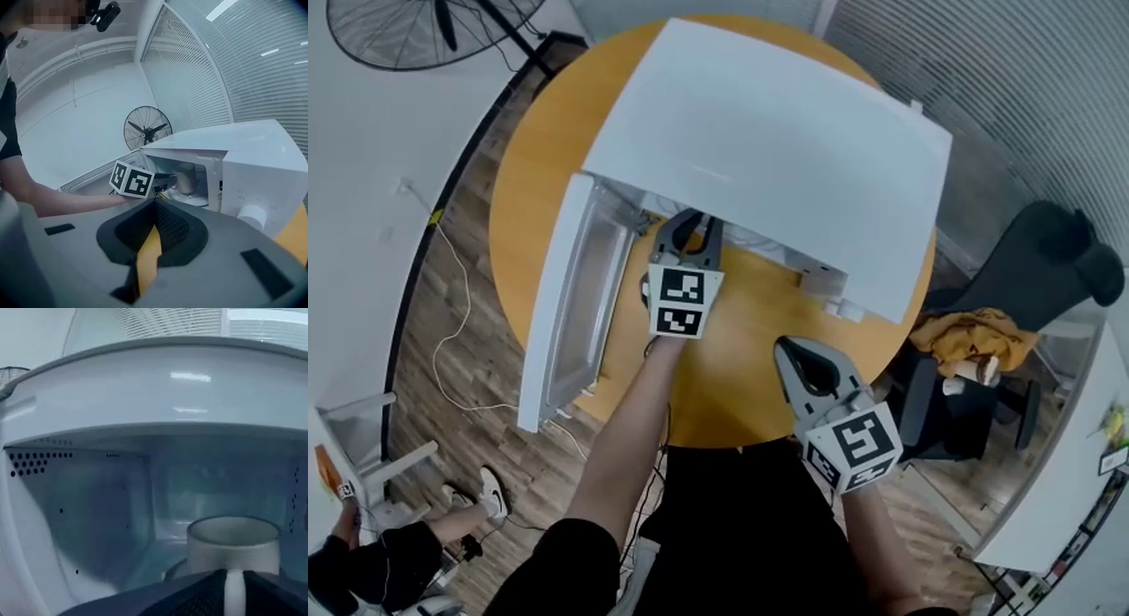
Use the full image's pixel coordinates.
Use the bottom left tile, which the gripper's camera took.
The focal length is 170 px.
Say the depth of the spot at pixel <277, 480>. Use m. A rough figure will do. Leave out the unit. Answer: 0.26
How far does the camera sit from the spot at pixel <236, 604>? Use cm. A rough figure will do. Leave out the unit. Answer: 7
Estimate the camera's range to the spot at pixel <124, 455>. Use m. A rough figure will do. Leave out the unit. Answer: 0.27
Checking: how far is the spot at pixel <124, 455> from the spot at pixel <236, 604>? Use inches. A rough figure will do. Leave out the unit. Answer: 9
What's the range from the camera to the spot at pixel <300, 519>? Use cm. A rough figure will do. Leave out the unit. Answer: 19
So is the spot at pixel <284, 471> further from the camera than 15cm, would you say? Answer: yes
